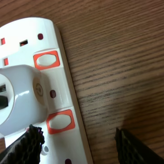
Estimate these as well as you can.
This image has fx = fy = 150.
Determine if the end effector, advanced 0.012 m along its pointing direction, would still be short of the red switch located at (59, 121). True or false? True
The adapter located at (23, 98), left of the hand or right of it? Left, judging by the image.
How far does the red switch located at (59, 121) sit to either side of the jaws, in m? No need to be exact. 0.02 m left, approximately.
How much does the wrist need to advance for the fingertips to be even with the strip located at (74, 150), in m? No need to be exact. The strip located at (74, 150): 0.01 m.
